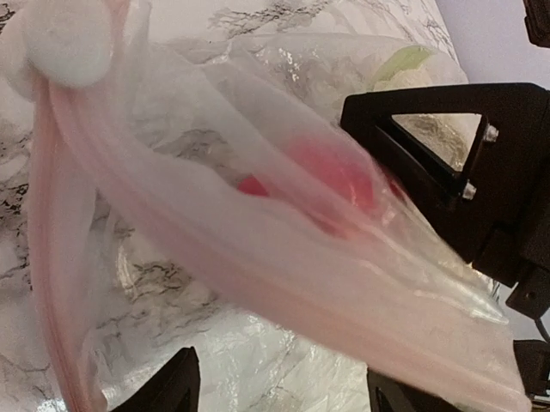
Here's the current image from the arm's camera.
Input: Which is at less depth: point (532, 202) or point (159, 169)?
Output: point (532, 202)
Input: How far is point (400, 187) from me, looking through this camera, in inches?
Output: 4.2
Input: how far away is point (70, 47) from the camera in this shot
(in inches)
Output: 3.7
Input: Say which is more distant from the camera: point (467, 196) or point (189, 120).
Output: point (189, 120)
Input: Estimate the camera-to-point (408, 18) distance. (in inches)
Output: 11.8
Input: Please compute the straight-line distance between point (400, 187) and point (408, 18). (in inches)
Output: 13.2
